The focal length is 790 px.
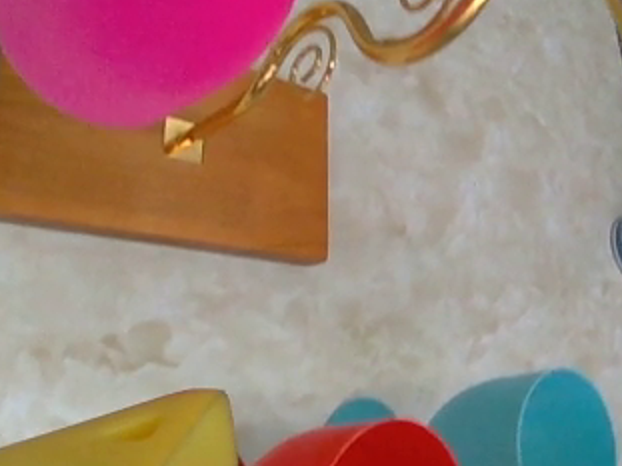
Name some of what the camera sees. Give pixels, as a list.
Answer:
- wine glass rack [143, 183]

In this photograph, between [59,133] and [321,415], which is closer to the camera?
[59,133]

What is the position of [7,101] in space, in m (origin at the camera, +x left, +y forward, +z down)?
(0.153, 0.420, -0.068)

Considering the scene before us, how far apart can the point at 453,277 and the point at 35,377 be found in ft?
1.04

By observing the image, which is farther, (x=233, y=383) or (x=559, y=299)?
(x=559, y=299)

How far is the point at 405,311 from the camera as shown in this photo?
58.1 centimetres

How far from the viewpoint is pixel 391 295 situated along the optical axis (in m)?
0.58

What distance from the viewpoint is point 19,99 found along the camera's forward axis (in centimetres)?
42.4

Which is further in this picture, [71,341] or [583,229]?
[583,229]

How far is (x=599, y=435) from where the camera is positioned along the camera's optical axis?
42.7 centimetres

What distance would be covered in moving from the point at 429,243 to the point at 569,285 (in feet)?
0.59

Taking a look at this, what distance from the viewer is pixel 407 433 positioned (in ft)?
1.14

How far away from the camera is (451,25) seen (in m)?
0.29

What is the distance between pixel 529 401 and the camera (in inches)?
16.93

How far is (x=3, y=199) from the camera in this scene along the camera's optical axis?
1.348 feet

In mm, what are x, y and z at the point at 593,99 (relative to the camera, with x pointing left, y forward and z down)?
(-304, 810, -143)

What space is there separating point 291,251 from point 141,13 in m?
0.29

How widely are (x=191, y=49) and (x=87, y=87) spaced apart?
0.144 ft
